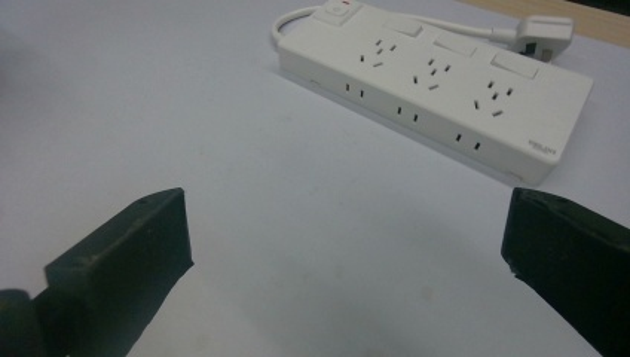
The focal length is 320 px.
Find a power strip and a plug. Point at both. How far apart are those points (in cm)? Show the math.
Power strip: at (489, 100), depth ≈ 21.1 cm
Plug: at (543, 39), depth ≈ 23.6 cm
Gap across the image ≈ 7.4 cm
Depth gap = 23.6 - 21.1 = 2.5 cm
Distance = √(gap across the image² + depth gap²) = √(7.4² + 2.5²) = 7.8 cm
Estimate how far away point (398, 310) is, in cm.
16.9
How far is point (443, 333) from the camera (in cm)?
16.2
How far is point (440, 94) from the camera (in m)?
0.22
